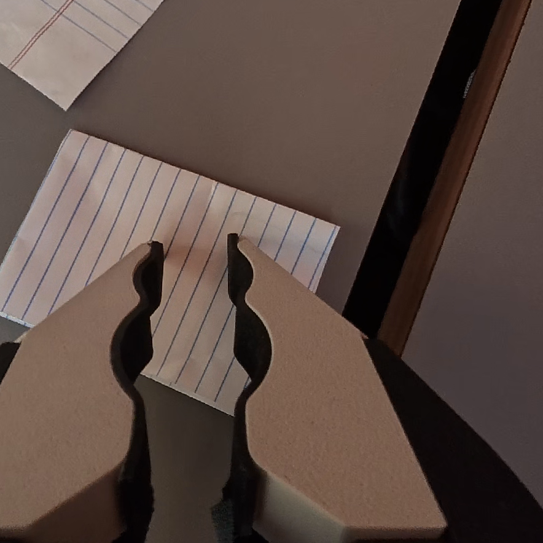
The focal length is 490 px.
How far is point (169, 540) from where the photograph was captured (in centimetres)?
14.0

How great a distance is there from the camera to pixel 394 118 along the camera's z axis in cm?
16.8

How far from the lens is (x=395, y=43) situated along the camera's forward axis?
17.2 cm

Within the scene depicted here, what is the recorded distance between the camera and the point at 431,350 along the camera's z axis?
0.16 m

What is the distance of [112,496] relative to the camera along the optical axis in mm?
66

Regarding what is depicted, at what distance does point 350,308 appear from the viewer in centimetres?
15.8

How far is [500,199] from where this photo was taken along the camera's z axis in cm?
16.6

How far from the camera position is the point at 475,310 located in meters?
0.16

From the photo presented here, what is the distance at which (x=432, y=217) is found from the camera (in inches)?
6.49
